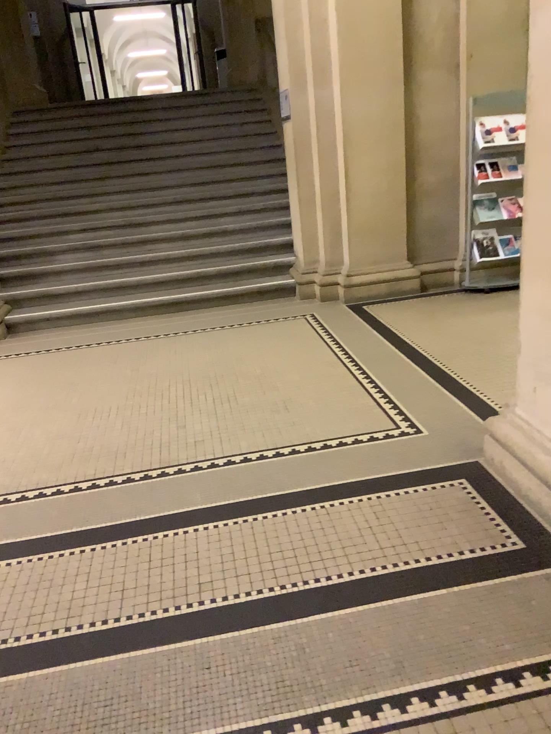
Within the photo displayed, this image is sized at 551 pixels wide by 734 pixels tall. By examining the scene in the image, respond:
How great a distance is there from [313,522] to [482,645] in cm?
81

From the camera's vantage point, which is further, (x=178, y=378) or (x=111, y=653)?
(x=178, y=378)

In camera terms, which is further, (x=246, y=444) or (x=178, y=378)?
(x=178, y=378)

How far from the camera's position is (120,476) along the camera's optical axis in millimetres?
2891

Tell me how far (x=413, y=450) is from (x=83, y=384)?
92.3 inches

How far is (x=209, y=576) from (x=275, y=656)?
0.44 metres

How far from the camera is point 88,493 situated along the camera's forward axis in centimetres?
277

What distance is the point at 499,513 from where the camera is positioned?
230 cm

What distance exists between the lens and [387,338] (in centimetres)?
443

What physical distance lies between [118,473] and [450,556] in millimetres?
1591

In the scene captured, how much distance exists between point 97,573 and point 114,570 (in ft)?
0.20

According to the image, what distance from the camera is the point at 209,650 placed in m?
1.82

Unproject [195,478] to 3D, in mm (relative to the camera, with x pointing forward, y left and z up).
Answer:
(2805, 364, -553)

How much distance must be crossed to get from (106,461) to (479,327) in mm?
2866

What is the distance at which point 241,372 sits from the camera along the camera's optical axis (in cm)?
404

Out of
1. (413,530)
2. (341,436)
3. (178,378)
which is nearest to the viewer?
(413,530)

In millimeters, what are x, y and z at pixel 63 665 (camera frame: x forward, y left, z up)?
(1829, 634, -921)

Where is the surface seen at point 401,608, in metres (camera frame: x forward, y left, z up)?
(1.91, -0.40, -0.78)

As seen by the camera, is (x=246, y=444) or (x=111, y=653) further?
(x=246, y=444)

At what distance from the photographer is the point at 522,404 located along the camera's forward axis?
2.44m

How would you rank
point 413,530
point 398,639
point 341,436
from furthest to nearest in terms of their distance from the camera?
point 341,436 > point 413,530 > point 398,639

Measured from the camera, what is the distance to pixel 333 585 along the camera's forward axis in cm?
204

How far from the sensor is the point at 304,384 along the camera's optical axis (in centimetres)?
374
